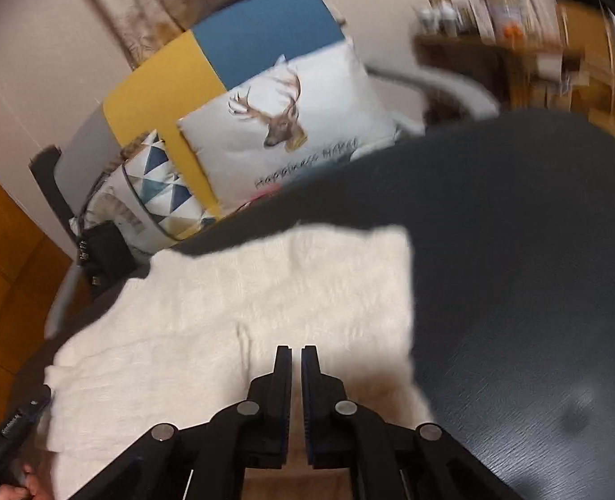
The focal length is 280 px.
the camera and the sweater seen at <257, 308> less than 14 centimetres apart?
no
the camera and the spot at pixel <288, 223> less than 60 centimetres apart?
yes
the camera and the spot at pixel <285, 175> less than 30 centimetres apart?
no
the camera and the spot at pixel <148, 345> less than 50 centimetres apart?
yes
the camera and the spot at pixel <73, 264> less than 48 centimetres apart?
no
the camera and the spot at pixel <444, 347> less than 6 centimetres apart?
no
